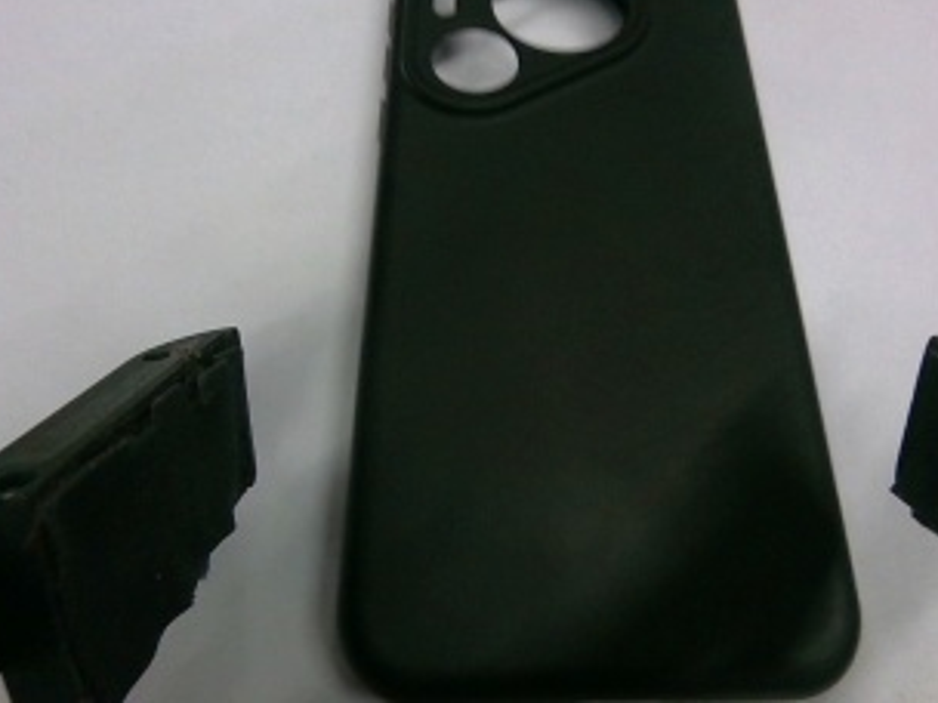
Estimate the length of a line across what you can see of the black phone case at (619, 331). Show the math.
Actual span ≈ 7.3 cm
Edge pixels: (365, 331), (800, 331)
Span in the image = 800 - 365 = 435 px
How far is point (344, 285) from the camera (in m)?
0.12
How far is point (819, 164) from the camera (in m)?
0.14
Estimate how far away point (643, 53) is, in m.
0.14
